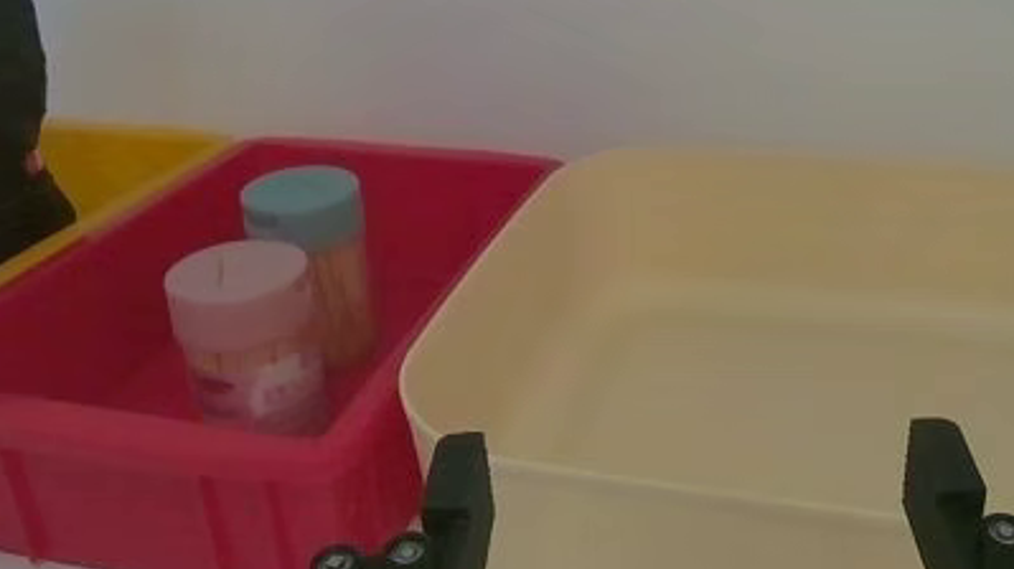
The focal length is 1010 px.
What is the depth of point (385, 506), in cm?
32.5
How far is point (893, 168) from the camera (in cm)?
47.9
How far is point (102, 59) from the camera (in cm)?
60.2
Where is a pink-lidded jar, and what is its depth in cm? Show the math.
Location: (240, 295)
Edges: (183, 348), (317, 332)
Size in pixels = √((317 − 183)² + (348 − 332)²) = 135 px
True size ≈ 4.6 cm
Distance from the camera = focal length × true size ÷ size in pixels = 1010 × 4.6 ÷ 135 = 34.4 cm
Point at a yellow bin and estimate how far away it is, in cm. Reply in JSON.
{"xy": [105, 166], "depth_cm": 54.3}
